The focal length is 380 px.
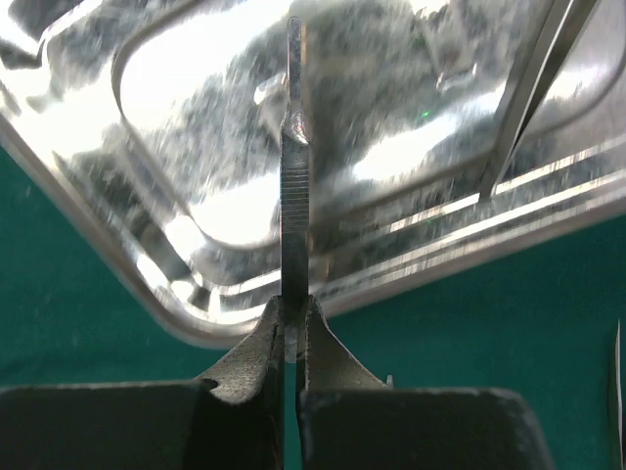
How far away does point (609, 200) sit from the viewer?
0.489 ft

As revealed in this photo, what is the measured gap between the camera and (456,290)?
0.176m

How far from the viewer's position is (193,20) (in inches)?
4.90

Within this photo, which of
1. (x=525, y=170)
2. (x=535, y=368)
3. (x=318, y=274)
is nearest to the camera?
(x=525, y=170)

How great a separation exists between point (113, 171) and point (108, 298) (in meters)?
0.067

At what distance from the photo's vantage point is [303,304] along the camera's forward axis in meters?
0.131

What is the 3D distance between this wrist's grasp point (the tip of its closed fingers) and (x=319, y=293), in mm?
28

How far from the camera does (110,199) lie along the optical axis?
0.513 ft

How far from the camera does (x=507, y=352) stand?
19.3 cm

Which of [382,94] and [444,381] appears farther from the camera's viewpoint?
[444,381]

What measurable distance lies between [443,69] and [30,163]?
0.161 metres

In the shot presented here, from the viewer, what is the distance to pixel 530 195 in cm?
15.0

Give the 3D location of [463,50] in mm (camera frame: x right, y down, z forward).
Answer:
(48, -63, 126)

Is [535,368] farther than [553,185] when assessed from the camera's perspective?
Yes

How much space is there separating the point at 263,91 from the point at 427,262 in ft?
0.318

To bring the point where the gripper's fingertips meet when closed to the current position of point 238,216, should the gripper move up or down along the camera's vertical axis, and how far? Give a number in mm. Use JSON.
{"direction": "up", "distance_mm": 33}

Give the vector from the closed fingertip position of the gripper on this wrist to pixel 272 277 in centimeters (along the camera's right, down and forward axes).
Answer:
(-1.3, -0.7, 2.4)

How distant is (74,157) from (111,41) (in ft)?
0.156

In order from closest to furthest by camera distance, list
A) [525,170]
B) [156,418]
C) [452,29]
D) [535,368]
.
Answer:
[156,418]
[452,29]
[525,170]
[535,368]

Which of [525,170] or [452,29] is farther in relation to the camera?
[525,170]

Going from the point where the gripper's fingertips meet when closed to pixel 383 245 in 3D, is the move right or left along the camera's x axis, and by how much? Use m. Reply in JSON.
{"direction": "right", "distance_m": 0.036}

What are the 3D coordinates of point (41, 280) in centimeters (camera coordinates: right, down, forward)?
(-13.2, 2.0, 17.9)

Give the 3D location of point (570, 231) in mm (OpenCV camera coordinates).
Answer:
(106, -3, 159)

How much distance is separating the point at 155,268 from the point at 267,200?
63 millimetres

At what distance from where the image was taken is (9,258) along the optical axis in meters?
0.173

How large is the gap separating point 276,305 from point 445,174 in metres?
0.081

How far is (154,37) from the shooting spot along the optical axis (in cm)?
12.7
